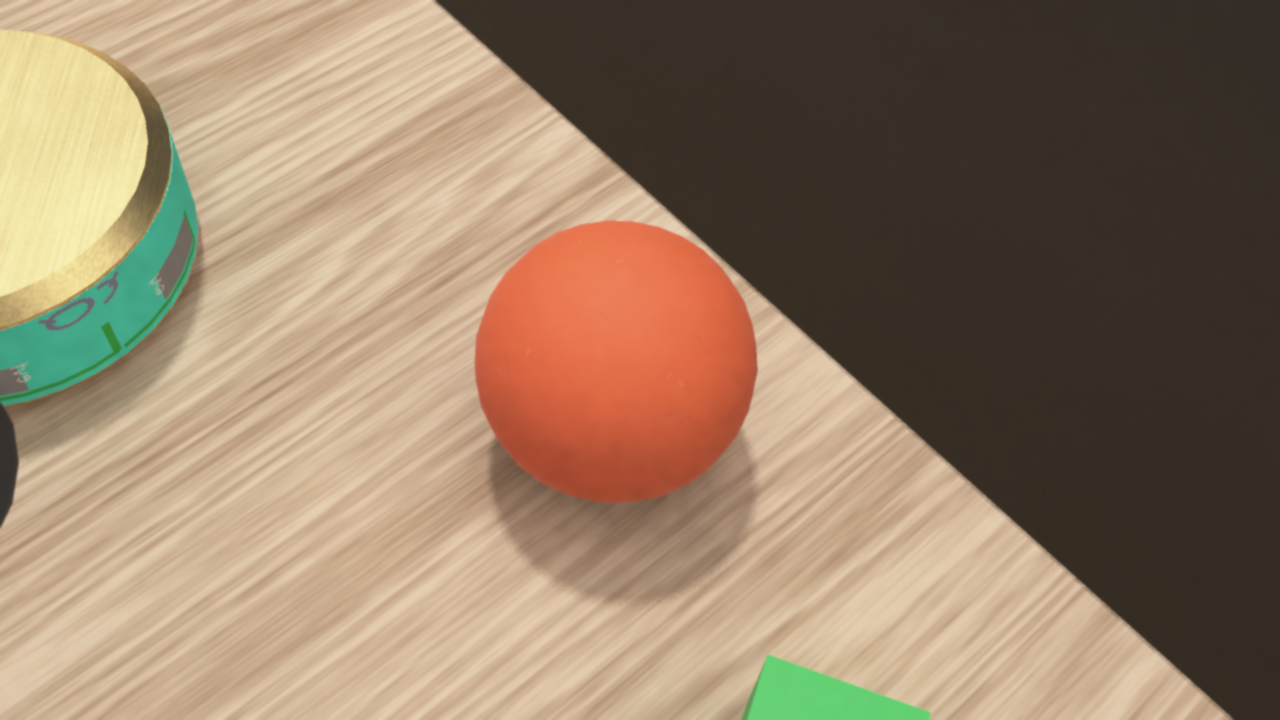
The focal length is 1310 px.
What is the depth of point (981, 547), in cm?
27.9
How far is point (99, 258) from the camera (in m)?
0.26
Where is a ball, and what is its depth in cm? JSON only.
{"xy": [615, 361], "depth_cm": 23.6}
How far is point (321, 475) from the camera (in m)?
0.28
